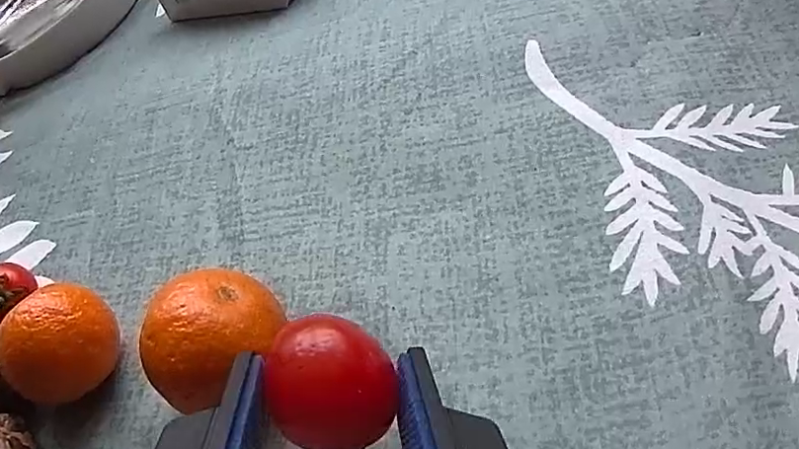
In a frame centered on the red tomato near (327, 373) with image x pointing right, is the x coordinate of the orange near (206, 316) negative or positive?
negative
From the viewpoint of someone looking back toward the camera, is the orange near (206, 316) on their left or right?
right
